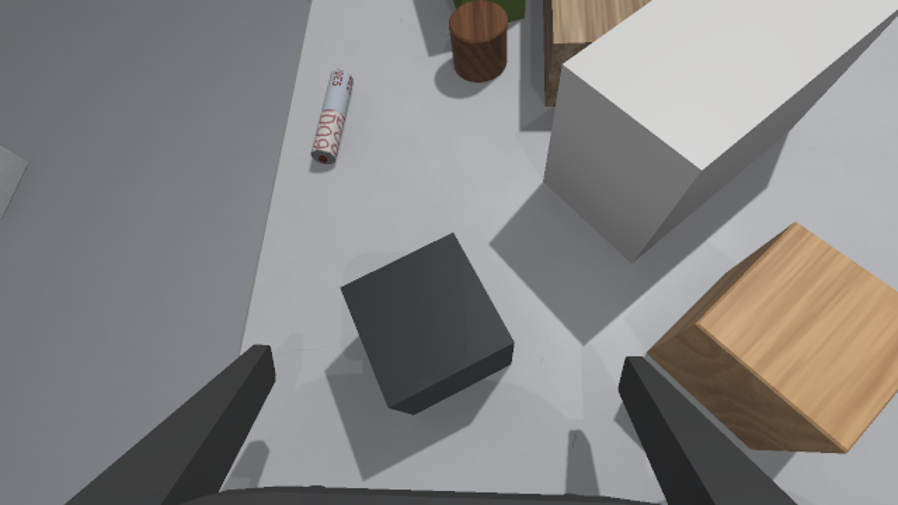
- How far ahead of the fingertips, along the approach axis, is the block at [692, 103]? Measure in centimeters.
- about 2.4 centimeters
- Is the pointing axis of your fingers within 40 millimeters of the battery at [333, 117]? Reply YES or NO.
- NO
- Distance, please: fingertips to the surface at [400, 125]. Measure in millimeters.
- about 118 millimeters
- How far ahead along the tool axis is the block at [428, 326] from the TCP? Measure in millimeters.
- about 7 millimeters
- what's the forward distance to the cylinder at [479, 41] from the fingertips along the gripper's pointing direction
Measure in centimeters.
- about 10.4 centimeters
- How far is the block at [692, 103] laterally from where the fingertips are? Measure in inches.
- right by 2.4 inches
